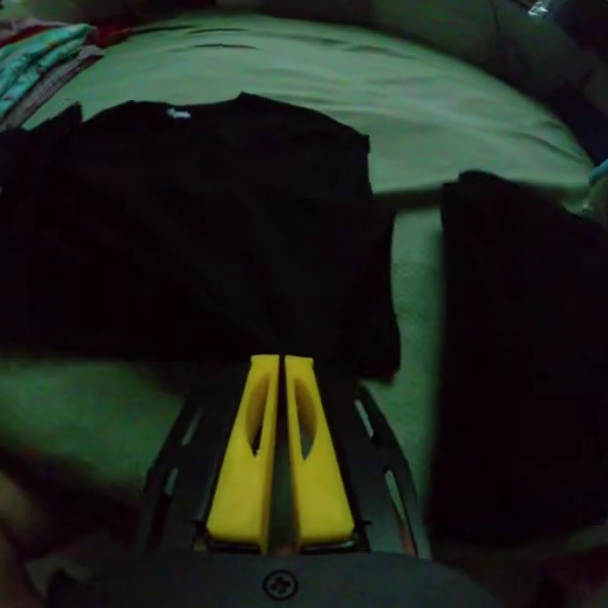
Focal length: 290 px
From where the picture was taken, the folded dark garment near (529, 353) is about 7.3 inches away.
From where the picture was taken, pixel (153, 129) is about 14.3 inches away.
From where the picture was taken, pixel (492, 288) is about 8.7 inches away.
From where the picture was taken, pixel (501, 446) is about 6.9 inches away.
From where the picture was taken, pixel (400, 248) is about 12.4 inches away.
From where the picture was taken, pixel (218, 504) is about 2.2 inches away.
